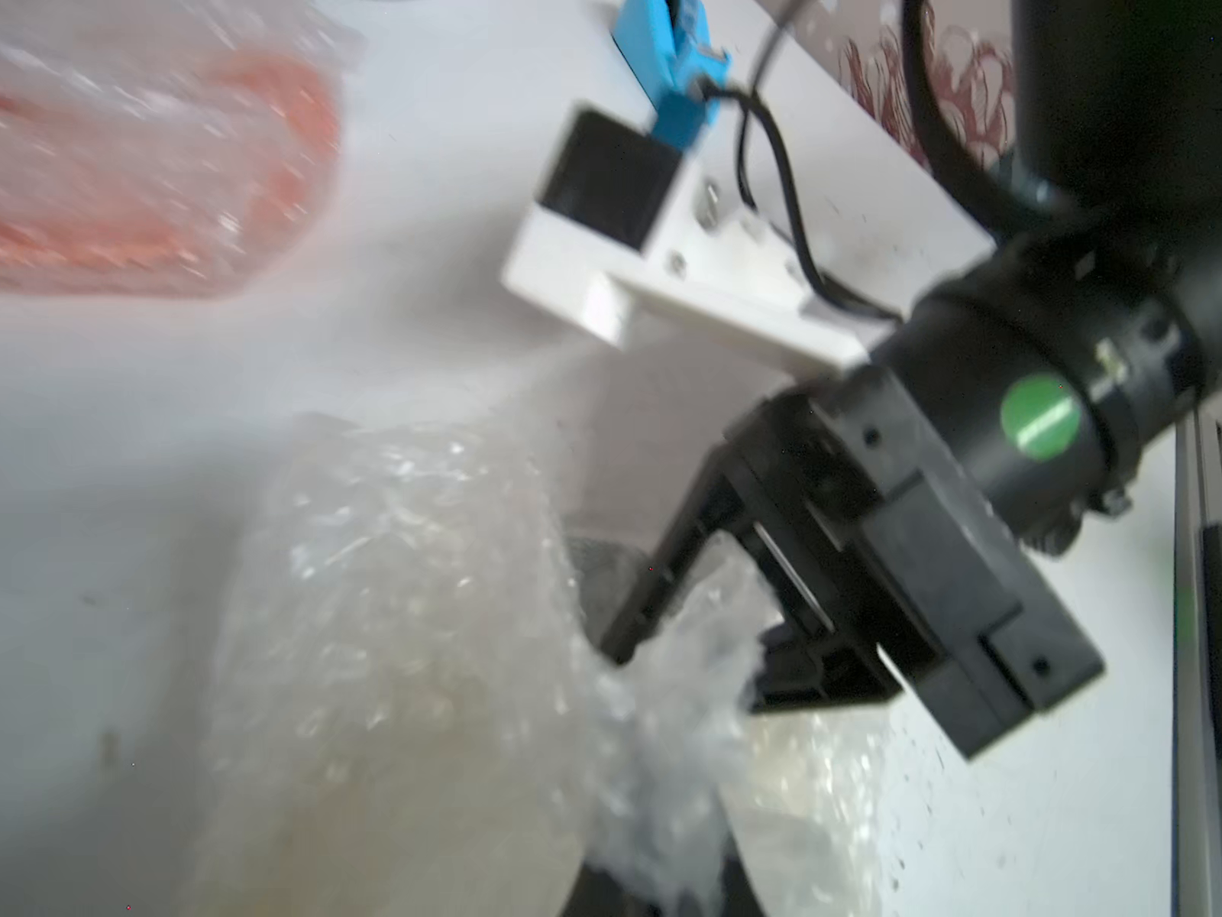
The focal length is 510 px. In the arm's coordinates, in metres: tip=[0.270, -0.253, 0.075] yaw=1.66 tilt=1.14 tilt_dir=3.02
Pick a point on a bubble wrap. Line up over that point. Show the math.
Bubble wrap: pixel (132, 147)
Where the gripper would land: (571, 772)
Error right in the picture ≈ -0.136 m
Error up in the picture ≈ 0.117 m
Picture right, in the arm's axes = (cos(yaw), sin(yaw)) = (cos(1.66), sin(1.66)) = (-0.089, 0.996)
Picture up, in the arm's axes = (-sin(yaw), cos(yaw)) = (-0.996, -0.089)
Move = error right × picture right + error up × picture up = -0.136 × (-0.089, 0.996) + 0.117 × (-0.996, -0.089) = (-0.104, -0.146) m
Goal = tip + move = (0.270, -0.253) + (-0.104, -0.146) = (0.166, -0.399) m
Length of the move = √((-0.104)² + (-0.146)²) = 0.179 m
Lined up to begin with (within 0.02 m)? 0.179 ≥ 0.02, so no
